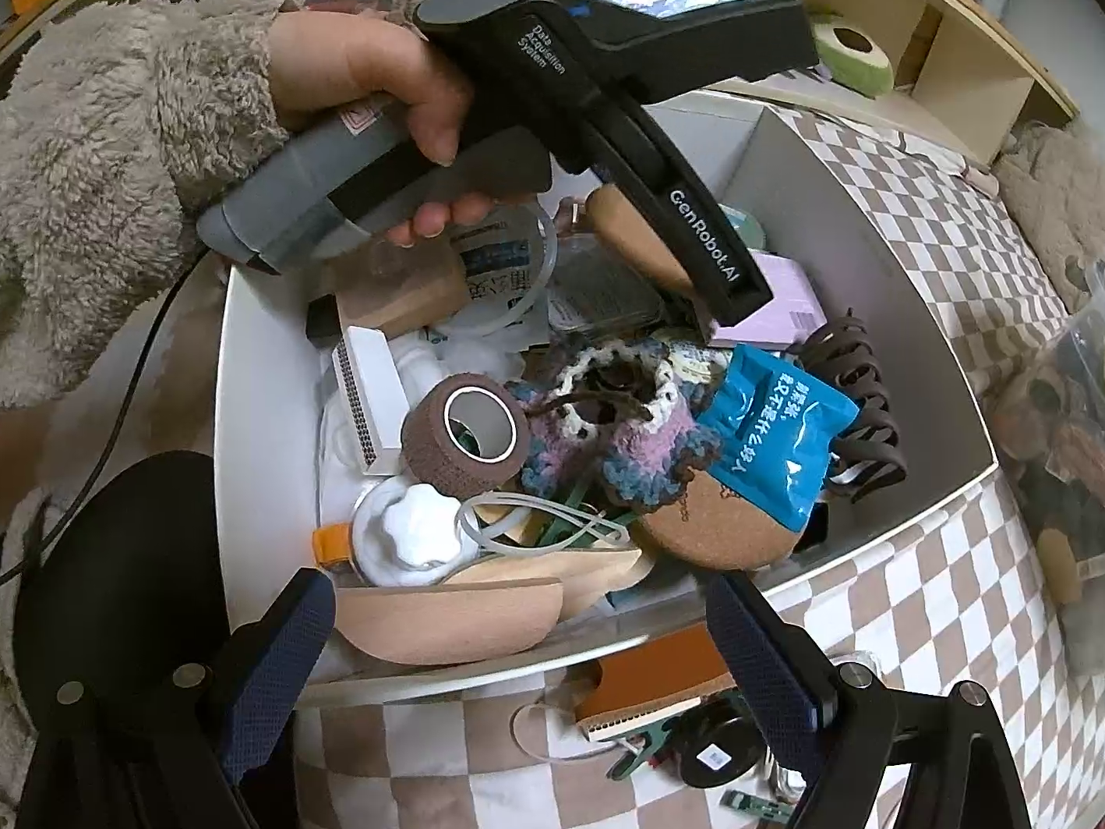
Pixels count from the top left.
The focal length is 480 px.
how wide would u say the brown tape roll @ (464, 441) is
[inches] approx. 1.8 in
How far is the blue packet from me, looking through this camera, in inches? approx. 7.2 in
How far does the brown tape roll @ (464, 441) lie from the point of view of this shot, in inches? approx. 6.5 in
